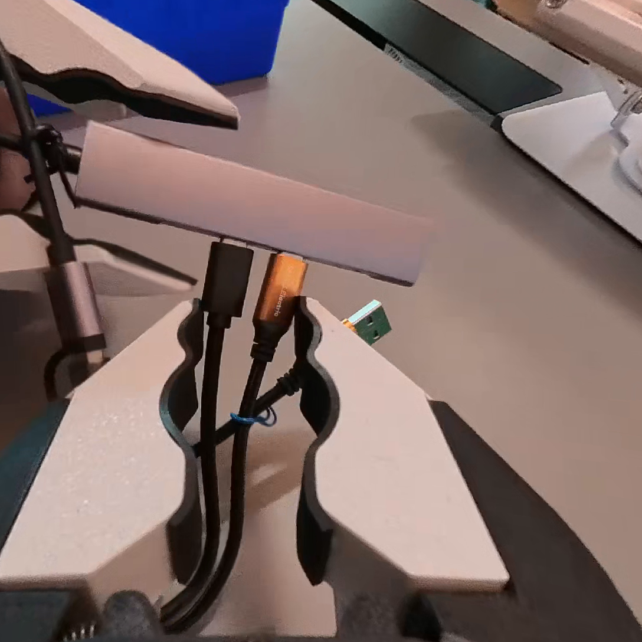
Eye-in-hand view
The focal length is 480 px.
the grey hub near (x=253, y=208) depth from viewpoint: 136 millimeters.
the black plug near (x=226, y=281) observed depth: 135 millimeters.
the loose USB plug near (x=370, y=321) depth value: 149 millimeters.
